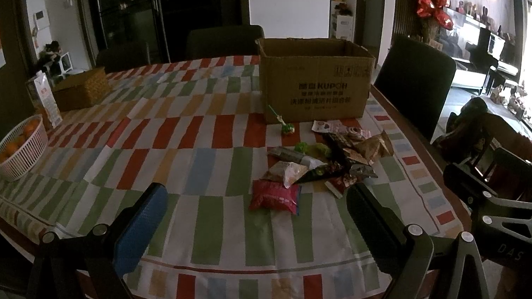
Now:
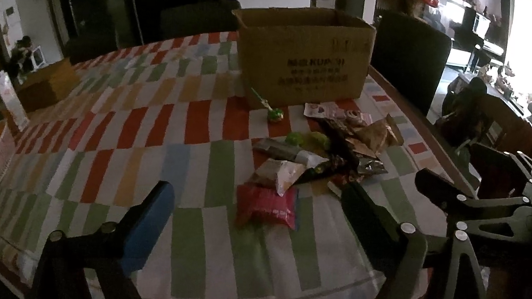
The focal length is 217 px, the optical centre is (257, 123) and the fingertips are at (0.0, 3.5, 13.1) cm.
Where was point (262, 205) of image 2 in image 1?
[271, 194]
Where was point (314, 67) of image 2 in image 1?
[321, 90]
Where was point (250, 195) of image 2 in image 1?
[262, 187]
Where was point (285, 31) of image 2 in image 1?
[297, 60]
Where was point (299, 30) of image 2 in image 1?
[309, 59]
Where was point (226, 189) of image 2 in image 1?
[243, 183]
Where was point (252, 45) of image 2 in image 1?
[270, 71]
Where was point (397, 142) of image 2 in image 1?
[388, 153]
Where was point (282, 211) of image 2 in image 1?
[286, 199]
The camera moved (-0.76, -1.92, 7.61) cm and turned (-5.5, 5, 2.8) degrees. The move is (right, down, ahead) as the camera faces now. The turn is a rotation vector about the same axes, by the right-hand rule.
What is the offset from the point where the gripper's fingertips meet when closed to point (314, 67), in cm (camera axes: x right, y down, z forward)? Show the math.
In image 1: (321, 90)
Lens distortion: small
Without the rotation = (321, 90) rotated by (5.5, -5, -2.8) degrees = (300, 67)
Parallax in x = 300 - 314 = -14 px
Pixels from centre = 300 - 257 = 43 px
Depth = (focal length × move right - pixels from centre × move ahead) / parallax = (217 × (-0.76) - 43 × 7.61) / (-14) = (-164.92 - 327.23) / (-14) = -492.15 / (-14) = 35.2 cm
Right of the camera ≈ 9.7 cm
Down from the camera ≈ -9.5 cm
Offset = (right, down, depth) - fingertips = (9.7, -9.5, 35.2) - (0.0, 3.5, 13.1) = (9.7, -13.0, 22.1) cm
Between the fingers? no
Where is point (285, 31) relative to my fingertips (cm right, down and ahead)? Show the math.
In image 1: (297, 60)
Lens distortion: small
Without the rotation = (297, 60) rotated by (5.5, -5, -2.8) degrees = (275, 36)
Parallax in x = 275 - 285 = -10 px
Pixels from centre = 275 - 257 = 18 px
Depth = (focal length × move right - pixels from centre × move ahead) / parallax = (217 × (-0.76) - 18 × 7.61) / (-10) = (-164.92 - 136.98) / (-10) = -301.9 / (-10) = 30.2 cm
Right of the camera ≈ 4.3 cm
Down from the camera ≈ -13.6 cm
Offset = (right, down, depth) - fingertips = (4.3, -13.6, 30.2) - (0.0, 3.5, 13.1) = (4.3, -17.1, 17.1) cm
Between the fingers? no
